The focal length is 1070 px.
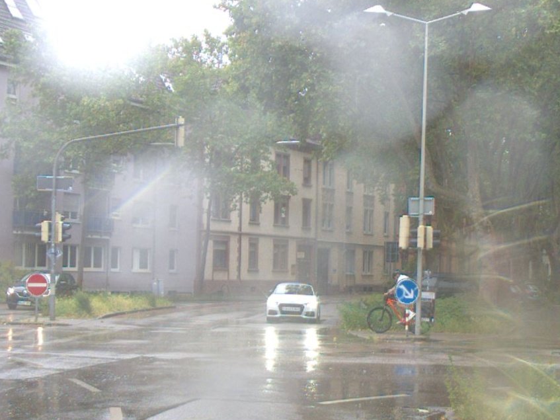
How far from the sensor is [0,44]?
2288 inches

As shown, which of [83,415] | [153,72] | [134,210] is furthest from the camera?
[134,210]

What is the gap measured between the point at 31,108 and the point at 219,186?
39.2 feet

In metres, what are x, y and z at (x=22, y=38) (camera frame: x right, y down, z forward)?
(-13.38, -8.44, 56.00)

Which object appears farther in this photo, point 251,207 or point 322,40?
point 251,207

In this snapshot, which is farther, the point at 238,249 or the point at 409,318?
the point at 238,249

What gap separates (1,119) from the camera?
2034 inches

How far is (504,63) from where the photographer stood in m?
36.4

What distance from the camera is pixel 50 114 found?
172 feet

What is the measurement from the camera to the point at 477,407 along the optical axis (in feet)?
36.5

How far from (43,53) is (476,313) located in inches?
1156

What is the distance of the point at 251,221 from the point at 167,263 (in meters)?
10.3

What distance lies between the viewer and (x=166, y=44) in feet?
192

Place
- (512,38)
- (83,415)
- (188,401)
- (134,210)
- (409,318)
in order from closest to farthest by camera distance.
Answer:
(188,401) < (409,318) < (83,415) < (512,38) < (134,210)

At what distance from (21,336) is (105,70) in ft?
93.8

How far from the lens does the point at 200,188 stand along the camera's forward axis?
64123 mm

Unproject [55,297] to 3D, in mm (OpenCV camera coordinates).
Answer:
(-6802, 2532, 32311)

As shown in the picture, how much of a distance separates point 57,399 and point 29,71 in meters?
28.0

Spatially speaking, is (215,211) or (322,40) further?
(215,211)

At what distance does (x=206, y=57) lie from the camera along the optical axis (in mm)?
65749

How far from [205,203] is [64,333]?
44.0 metres

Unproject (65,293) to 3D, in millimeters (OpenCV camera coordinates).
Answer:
(-6039, 2224, 29905)

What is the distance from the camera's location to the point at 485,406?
10691mm
